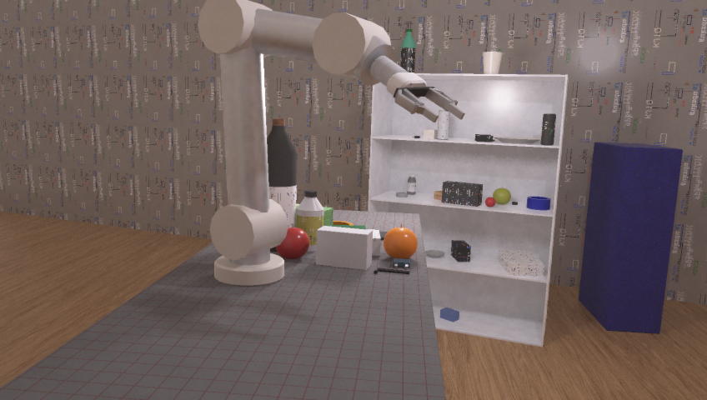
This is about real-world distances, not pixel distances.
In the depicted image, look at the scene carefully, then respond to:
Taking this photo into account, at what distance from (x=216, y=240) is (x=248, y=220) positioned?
0.091m

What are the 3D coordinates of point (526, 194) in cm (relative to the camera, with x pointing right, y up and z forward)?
(84.1, 2.6, 274.5)

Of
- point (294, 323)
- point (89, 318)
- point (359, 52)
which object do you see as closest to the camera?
point (294, 323)

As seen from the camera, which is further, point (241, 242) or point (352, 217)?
point (352, 217)

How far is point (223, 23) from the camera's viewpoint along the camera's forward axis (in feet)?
3.332

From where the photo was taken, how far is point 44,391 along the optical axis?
663mm

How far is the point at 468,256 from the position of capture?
8.973ft

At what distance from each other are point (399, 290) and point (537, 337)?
5.738 ft

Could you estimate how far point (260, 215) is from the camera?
1078mm

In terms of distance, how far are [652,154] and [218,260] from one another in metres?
2.213

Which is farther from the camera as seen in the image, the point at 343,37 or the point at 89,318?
the point at 89,318

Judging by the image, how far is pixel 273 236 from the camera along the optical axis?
110.5cm

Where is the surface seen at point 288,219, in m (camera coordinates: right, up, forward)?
(-0.152, -0.046, 1.333)

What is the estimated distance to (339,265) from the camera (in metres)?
1.221

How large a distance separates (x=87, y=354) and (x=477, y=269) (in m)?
2.074

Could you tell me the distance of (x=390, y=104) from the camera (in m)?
2.880

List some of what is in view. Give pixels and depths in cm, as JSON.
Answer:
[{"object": "bottle", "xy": [310, 217], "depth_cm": 133.6}, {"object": "box", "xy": [344, 247], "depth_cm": 121.2}]

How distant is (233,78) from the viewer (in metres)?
1.043
